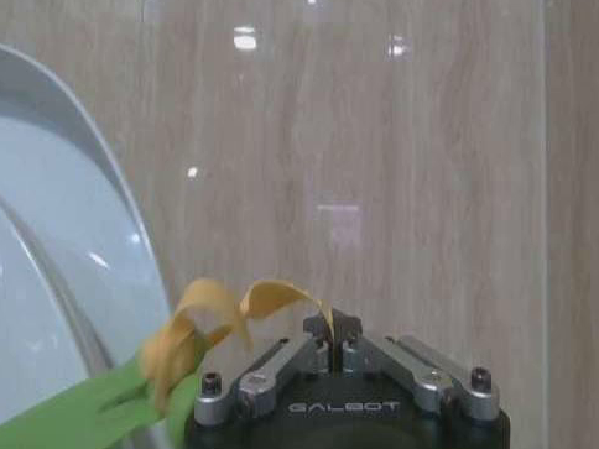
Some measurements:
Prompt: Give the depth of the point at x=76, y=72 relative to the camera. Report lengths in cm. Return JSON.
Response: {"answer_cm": 46.9}

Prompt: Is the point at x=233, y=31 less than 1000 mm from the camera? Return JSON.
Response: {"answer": true}

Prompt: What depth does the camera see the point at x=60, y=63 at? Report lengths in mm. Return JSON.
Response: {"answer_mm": 469}

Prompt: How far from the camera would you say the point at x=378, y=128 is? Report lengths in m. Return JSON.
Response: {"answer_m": 0.463}

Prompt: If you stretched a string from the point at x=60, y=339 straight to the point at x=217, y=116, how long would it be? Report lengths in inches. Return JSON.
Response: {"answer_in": 13.2}

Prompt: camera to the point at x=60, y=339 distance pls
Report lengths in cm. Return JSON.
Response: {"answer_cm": 15.8}

